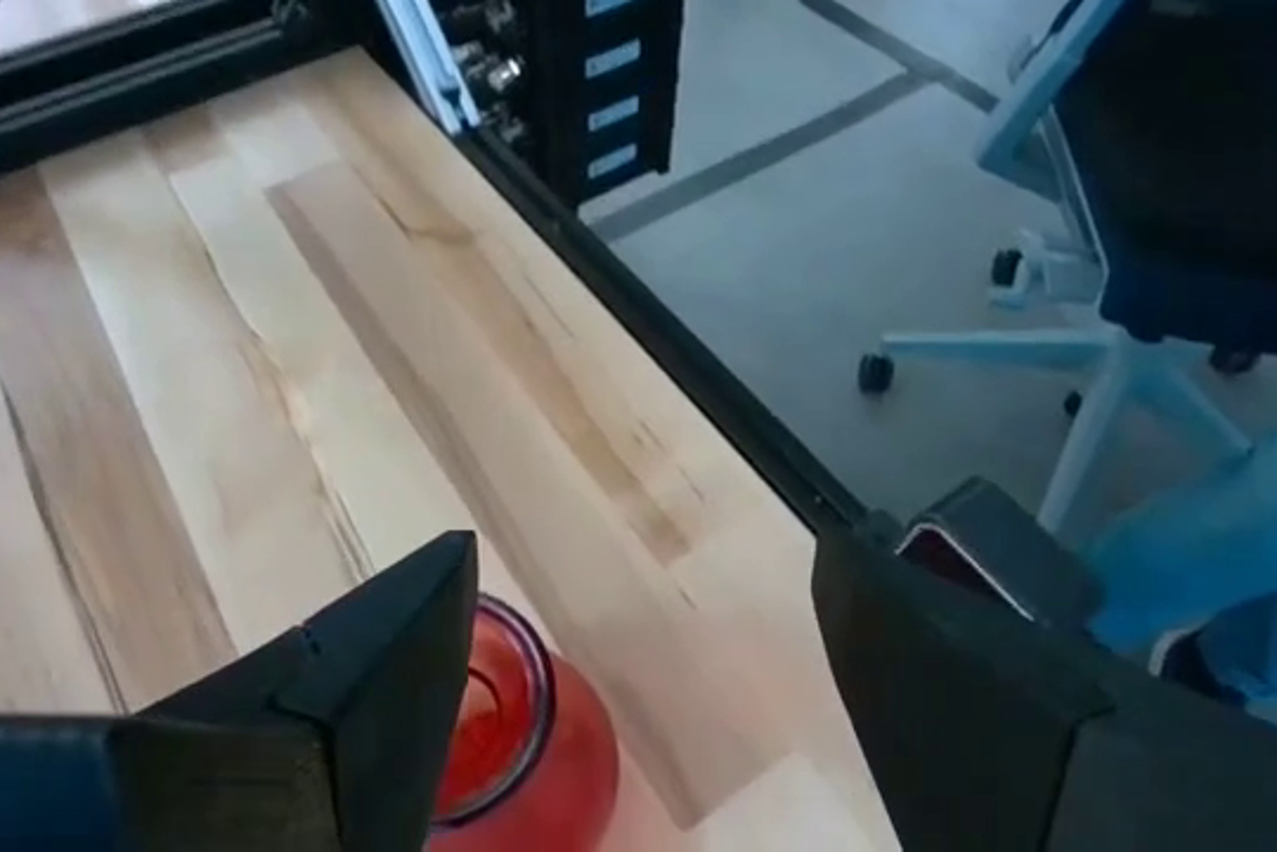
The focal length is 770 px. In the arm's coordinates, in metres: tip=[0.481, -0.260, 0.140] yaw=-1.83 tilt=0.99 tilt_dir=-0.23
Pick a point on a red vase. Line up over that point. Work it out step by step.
Red vase: at (511, 723)
Where the gripper would land: (647, 793)
Gap right in the image ≈ -0.026 m
Gap up in the image ≈ -0.007 m, after correcting for the viewing angle (in raw pixels, the point is above the landing spot)
Image right, in the arm's axes = (cos(yaw), sin(yaw)) = (cos(-1.83), sin(-1.83)) = (-0.256, -0.967)
Image up, in the arm's axes = (-sin(yaw), cos(yaw)) = (0.967, -0.256)
Move = gap right × image right + gap up × image up = -0.026 × (-0.256, -0.967) + (-0.007) × (0.967, -0.256) = (0.000, 0.027) m
Goal = tip + move = (0.481, -0.260) + (0.000, 0.027) = (0.481, -0.233) m
Distance to move = √(0.000² + 0.027²) = 0.027 m
Already lined up (within 0.02 m)? 0.027 ≥ 0.02, so no
